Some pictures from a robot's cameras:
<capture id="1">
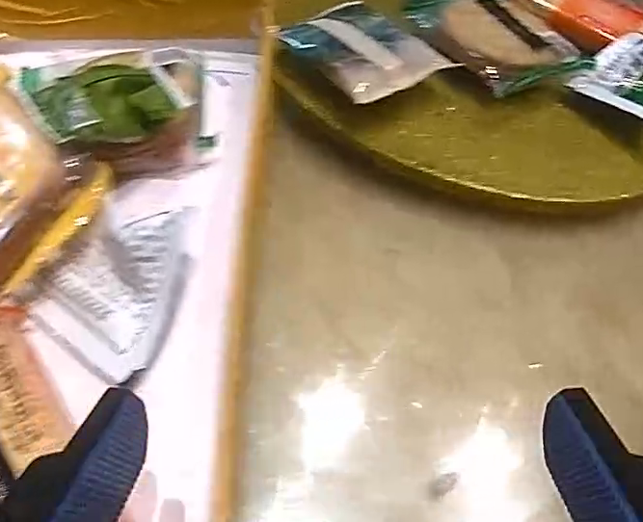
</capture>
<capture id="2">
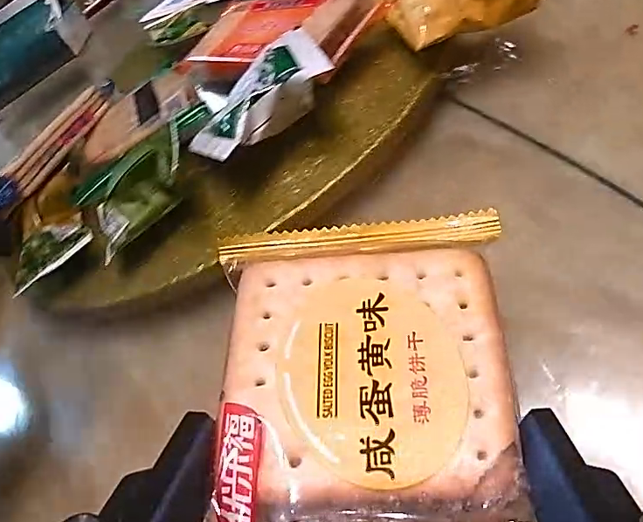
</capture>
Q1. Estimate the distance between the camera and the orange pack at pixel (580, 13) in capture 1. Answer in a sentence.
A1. That's 33.4 cm.

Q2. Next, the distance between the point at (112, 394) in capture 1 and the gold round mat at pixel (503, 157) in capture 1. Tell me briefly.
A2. roughly 24.0 cm

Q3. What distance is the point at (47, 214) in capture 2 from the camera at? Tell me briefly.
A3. Close to 24.4 cm.

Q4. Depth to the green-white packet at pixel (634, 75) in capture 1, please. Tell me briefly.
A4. Estimated at 30.6 cm.

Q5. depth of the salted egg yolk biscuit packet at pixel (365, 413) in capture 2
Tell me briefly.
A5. Looks like 10.9 cm.

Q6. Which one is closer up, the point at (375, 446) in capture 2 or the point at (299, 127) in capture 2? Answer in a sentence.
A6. Pretty sure it's the point at (375, 446) in capture 2.

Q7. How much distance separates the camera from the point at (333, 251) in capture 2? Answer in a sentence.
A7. The depth is 14.3 cm.

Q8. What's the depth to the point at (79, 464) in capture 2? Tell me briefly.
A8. Roughly 20.4 cm.

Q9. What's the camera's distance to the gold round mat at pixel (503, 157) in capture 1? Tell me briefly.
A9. Looks like 29.0 cm.

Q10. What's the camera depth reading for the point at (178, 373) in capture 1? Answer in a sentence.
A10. The point at (178, 373) in capture 1 sits about 19.6 cm away.

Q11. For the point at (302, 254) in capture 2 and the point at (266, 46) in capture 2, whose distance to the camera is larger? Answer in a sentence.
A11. The point at (266, 46) in capture 2 is more distant.

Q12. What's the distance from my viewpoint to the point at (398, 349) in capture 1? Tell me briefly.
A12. Maybe 24.5 cm.

